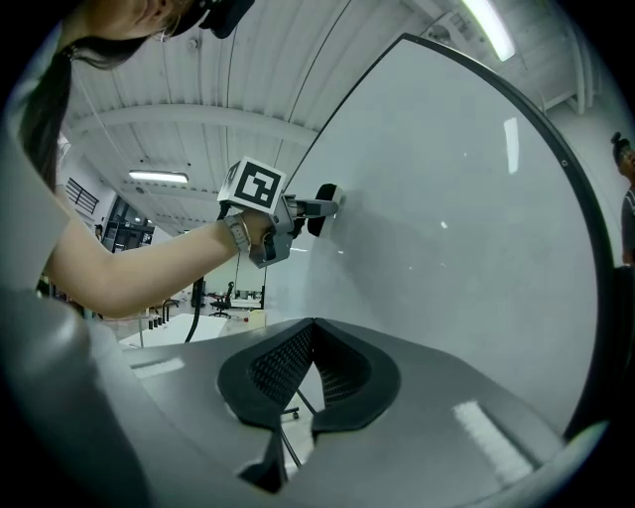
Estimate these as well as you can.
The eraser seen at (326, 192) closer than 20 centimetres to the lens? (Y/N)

N.

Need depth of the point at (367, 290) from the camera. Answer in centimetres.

19.7

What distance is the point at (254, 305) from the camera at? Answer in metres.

3.888

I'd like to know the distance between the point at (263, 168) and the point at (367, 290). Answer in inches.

8.6

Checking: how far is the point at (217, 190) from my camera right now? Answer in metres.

2.309

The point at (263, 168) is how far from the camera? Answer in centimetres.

18.1

